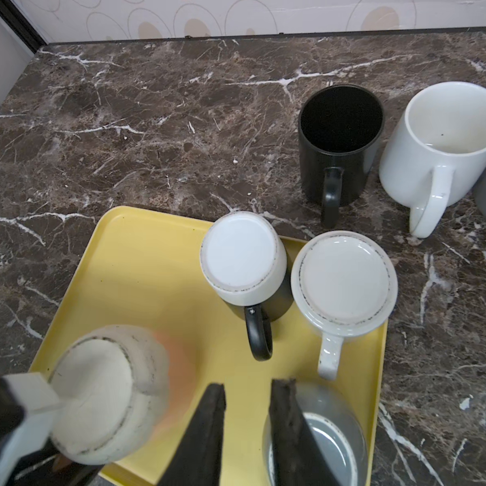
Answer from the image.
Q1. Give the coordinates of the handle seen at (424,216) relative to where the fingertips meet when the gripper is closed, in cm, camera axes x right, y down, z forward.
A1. (16.6, -7.1, 15.8)

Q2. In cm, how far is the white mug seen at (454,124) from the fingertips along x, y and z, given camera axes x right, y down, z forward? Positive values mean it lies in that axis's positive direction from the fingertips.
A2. (22.0, -16.6, 19.3)

